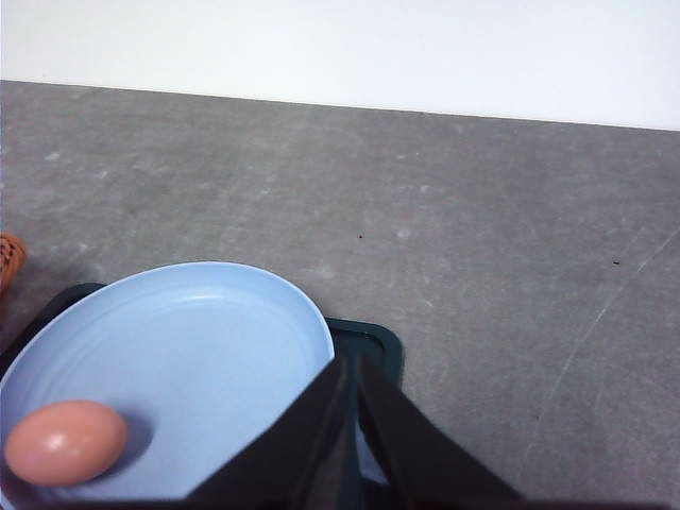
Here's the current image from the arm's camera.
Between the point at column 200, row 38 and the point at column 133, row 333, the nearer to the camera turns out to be the point at column 133, row 333.
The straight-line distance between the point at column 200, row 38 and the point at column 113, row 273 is 39.4 centimeters.
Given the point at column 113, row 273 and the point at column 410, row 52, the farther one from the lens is the point at column 410, row 52.
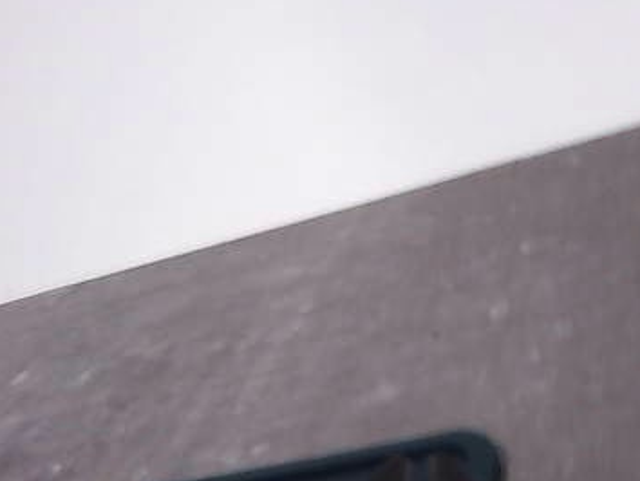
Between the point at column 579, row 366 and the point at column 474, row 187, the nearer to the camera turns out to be the point at column 579, row 366.
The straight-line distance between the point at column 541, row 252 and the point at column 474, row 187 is 17.4 centimeters.
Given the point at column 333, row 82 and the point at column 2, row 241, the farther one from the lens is the point at column 2, row 241.
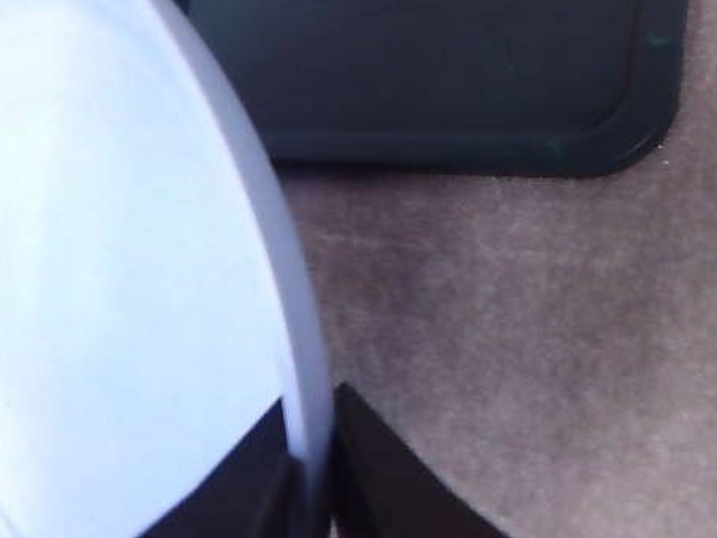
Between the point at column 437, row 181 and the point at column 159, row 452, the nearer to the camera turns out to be the point at column 159, row 452.
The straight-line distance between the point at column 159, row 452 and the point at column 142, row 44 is 8.6 centimeters.
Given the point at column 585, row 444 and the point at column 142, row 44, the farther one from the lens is the point at column 585, row 444.
